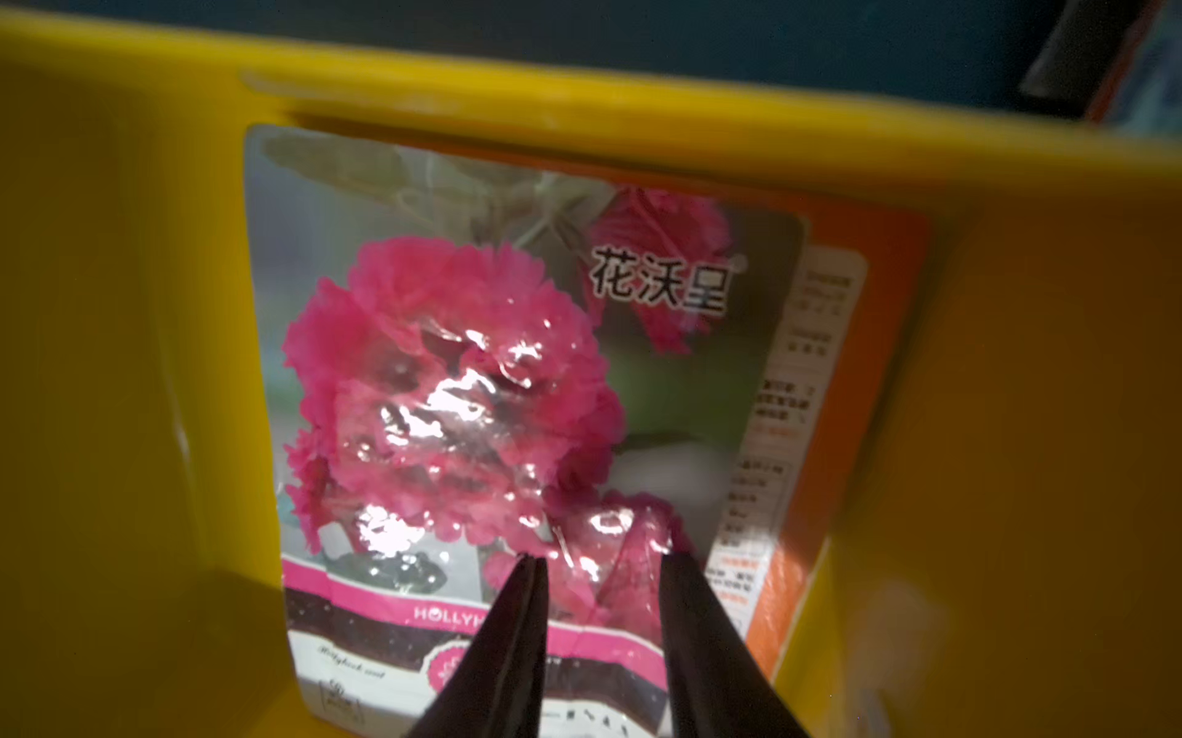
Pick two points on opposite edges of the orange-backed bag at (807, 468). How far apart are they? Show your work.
Real size ≈ 11.2 cm
Edge pixels: (778, 667), (846, 203)
Size in pixels = √((846 - 778)² + (667 - 203)²) = 469 px
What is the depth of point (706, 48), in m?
0.082
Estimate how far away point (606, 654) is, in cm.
10.7
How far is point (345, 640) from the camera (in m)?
0.121
